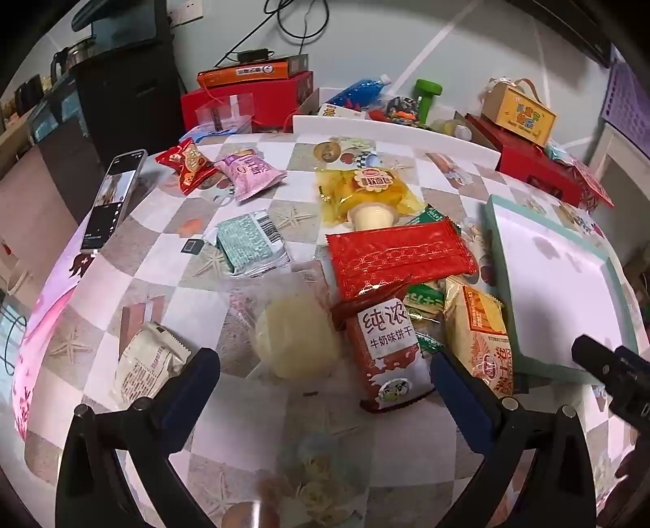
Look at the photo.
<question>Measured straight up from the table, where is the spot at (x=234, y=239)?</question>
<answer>It's 2.8 cm up.</answer>
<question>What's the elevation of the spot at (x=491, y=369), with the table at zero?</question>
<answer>It's 4.0 cm up.</answer>
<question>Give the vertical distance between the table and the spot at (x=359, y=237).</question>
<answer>Its height is 3.0 cm.</answer>
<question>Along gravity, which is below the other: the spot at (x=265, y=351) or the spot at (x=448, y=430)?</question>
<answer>The spot at (x=448, y=430) is lower.</answer>
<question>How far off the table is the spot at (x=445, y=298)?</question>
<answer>Its height is 2.4 cm.</answer>
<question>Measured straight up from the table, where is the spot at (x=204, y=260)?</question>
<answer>Its height is 0.0 cm.</answer>
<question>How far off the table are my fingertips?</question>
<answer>I'd estimate 4.8 cm.</answer>
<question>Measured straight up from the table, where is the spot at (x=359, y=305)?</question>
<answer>It's 3.9 cm up.</answer>
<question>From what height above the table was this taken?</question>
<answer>The camera is at 17.5 cm.</answer>
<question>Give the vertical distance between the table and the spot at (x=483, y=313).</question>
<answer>It's 3.5 cm up.</answer>
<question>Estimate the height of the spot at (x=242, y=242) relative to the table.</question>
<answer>It's 2.7 cm up.</answer>
